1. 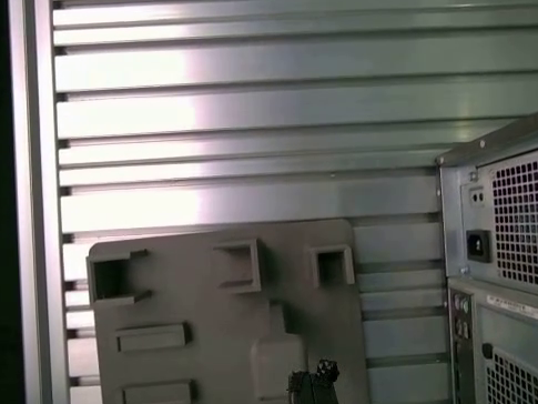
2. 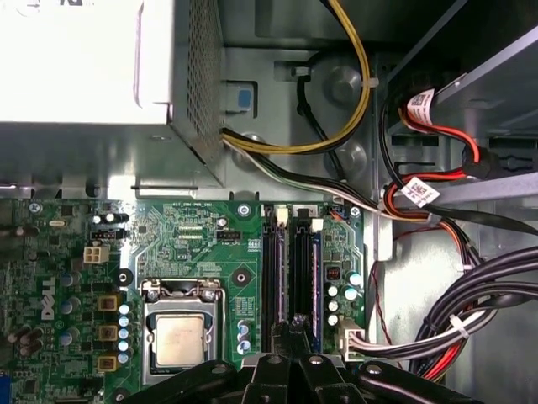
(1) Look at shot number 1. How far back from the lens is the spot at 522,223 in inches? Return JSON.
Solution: {"answer_in": 10}
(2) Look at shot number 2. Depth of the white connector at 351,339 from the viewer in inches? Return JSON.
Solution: {"answer_in": 8}
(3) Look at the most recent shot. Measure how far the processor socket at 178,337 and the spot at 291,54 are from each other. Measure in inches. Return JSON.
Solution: {"answer_in": 8}
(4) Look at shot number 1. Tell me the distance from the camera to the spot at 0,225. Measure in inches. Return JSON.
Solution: {"answer_in": 47}
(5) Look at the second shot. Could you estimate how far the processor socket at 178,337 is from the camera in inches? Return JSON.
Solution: {"answer_in": 8}
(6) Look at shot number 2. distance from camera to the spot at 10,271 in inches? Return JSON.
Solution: {"answer_in": 8}
